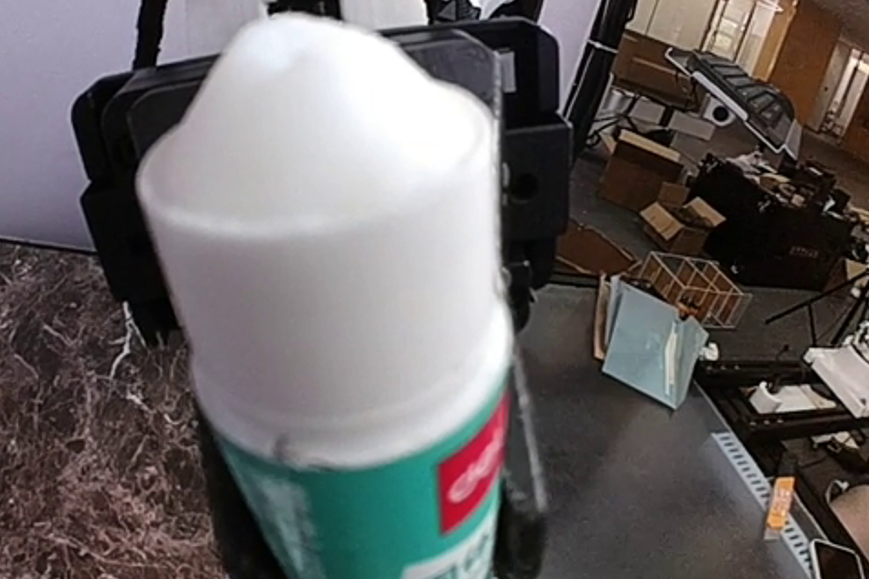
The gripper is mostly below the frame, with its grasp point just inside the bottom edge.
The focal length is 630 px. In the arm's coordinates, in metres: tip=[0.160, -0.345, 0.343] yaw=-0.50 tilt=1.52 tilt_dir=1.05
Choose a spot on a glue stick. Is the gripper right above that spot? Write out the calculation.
Glue stick: pixel (319, 199)
Spot straight below the gripper: below the picture
Error right in the picture ≈ -0.024 m
Error up in the picture ≈ -0.029 m (measured parallel to the ground, though from here the point appears above the landing spot)
Picture right, in the arm's axes = (cos(yaw), sin(yaw)) = (cos(-0.50), sin(-0.50)) = (0.878, -0.479)
Picture up, in the arm's axes = (-sin(yaw), cos(yaw)) = (0.479, 0.878)
Move = error right × picture right + error up × picture up = -0.024 × (0.878, -0.479) + (-0.029) × (0.479, 0.878) = (-0.035, -0.014) m
Target = tip + move = (0.160, -0.345) + (-0.035, -0.014) = (0.125, -0.359) m
Distance to move = √((-0.035)² + (-0.014)²) = 0.038 m
Lined up (within 0.02 m)? 0.038 ≥ 0.02, so no
